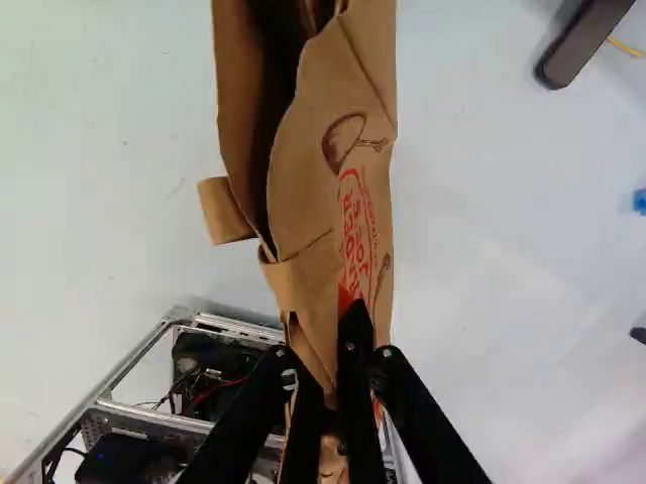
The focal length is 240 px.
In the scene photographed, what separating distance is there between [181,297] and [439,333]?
0.738 meters

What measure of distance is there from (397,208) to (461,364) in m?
0.547

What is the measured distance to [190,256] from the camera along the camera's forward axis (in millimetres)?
617

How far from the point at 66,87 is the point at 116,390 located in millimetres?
905

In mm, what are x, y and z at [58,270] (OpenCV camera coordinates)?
(-753, 51, 641)

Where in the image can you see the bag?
(358, 96)

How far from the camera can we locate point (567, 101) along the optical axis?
475 millimetres

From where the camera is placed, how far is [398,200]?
0.558m

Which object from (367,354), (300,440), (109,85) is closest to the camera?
(300,440)

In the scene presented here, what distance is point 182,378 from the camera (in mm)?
571

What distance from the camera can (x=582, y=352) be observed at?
725 mm

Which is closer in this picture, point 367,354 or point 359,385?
point 359,385

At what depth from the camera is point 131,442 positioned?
0.356 metres

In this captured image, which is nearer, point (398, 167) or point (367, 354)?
point (367, 354)

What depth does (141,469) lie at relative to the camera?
0.335 m

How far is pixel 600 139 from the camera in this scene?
0.500 meters

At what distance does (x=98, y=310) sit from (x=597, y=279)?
139.2 cm

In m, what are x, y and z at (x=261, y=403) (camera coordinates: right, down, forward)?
(-0.030, 0.065, 0.103)
